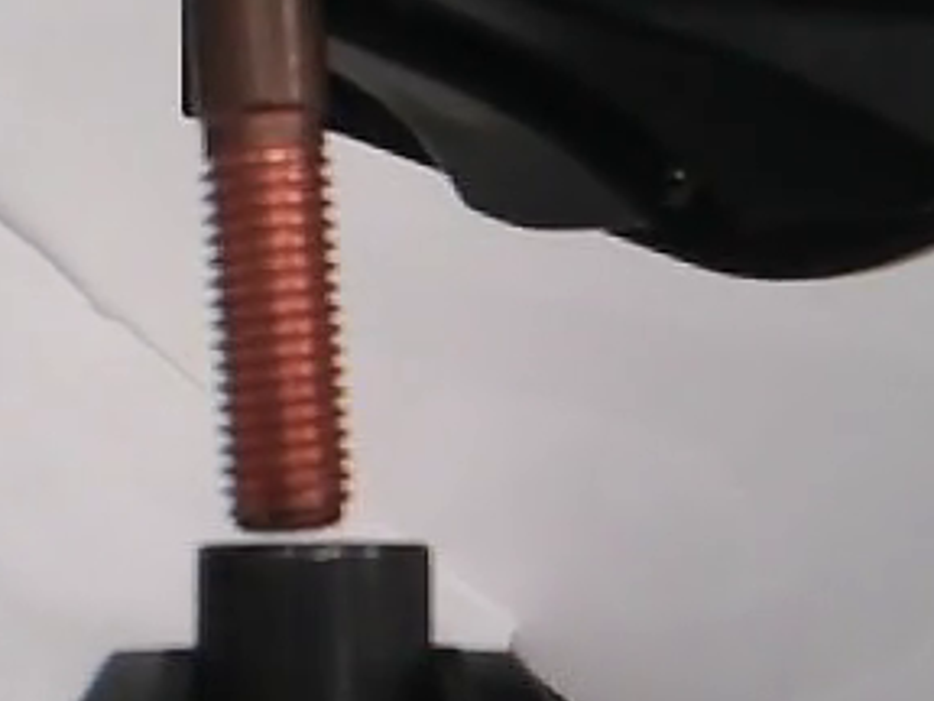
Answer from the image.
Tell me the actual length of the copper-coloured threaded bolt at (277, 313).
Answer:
My estimate is 2.8 centimeters.
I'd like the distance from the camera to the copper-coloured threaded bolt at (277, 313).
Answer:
The depth is 10.9 centimeters.
